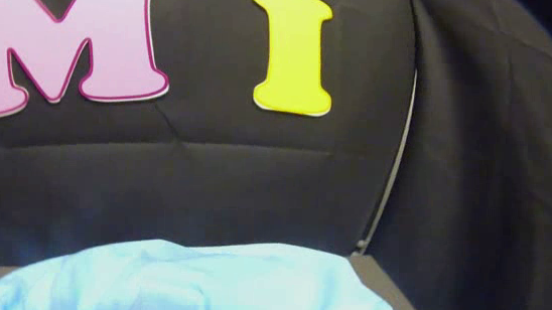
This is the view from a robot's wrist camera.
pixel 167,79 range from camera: 54.0 cm
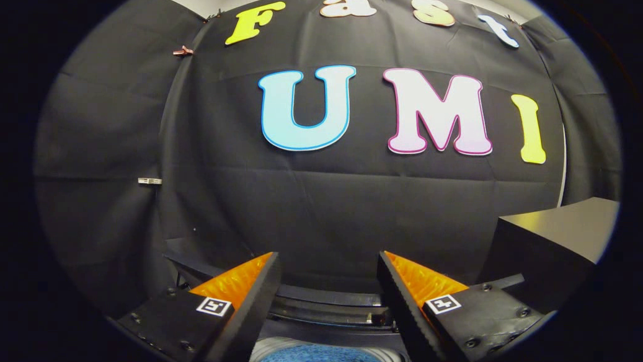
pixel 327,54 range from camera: 58.4 cm
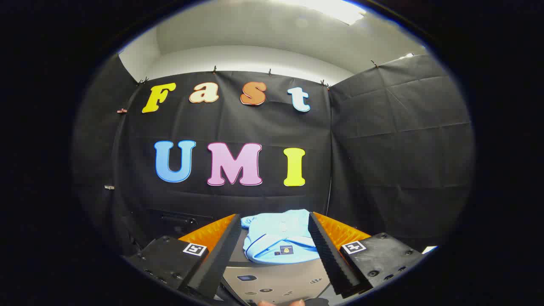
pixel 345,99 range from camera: 91.9 cm
